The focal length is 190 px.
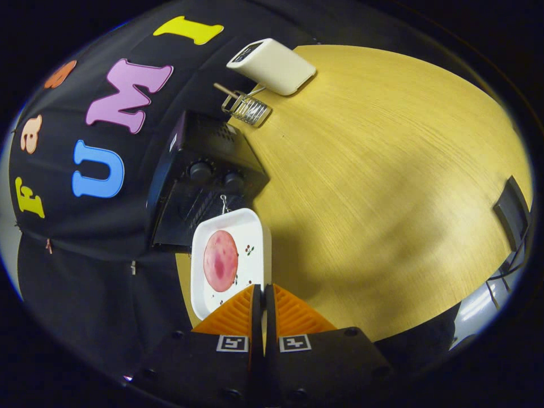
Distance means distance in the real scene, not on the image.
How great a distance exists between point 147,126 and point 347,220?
832 mm

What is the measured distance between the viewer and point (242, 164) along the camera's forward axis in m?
0.314

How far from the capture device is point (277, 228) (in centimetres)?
33.4

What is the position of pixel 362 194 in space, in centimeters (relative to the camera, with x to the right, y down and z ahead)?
(12.1, -1.5, 22.6)

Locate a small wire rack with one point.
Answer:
(246, 108)

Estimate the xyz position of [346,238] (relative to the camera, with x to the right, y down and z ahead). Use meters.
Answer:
(0.100, 0.052, 0.231)

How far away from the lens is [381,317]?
0.517ft

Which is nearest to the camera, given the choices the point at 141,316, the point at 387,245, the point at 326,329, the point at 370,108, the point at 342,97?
the point at 326,329

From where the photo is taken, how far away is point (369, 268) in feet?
0.641

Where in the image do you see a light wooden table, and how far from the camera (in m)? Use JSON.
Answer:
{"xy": [380, 170], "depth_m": 0.211}

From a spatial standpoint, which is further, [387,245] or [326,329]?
[387,245]

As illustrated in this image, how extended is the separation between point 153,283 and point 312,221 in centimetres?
116.8

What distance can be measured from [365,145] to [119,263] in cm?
133.3

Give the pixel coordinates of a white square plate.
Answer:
(250,226)

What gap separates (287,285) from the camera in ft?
0.933

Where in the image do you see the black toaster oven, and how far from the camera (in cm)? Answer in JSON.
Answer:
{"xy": [205, 148], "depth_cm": 27.5}

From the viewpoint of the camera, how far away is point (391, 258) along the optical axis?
0.177 metres

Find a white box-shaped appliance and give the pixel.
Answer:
[272, 64]

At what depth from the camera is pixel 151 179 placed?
0.776m

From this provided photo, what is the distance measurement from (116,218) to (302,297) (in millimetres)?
1062

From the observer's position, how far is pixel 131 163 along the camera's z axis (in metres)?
0.665

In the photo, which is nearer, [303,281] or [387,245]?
[387,245]
